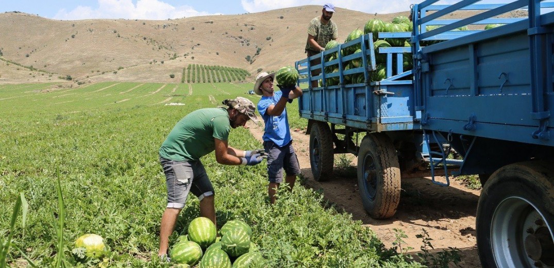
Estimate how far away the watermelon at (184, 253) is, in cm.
439.8
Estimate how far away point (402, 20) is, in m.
7.000
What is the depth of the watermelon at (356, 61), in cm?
626.6
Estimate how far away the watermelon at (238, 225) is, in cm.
472.3
